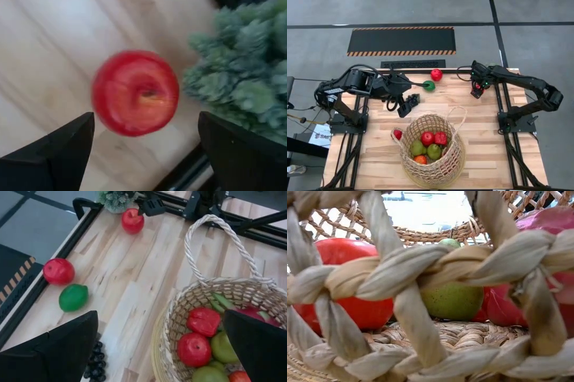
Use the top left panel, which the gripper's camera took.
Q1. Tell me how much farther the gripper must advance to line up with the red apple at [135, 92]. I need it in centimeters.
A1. 4.6 cm

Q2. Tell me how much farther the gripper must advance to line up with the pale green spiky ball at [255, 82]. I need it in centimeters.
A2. 2.0 cm

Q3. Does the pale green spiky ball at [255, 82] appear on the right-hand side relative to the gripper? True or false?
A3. True

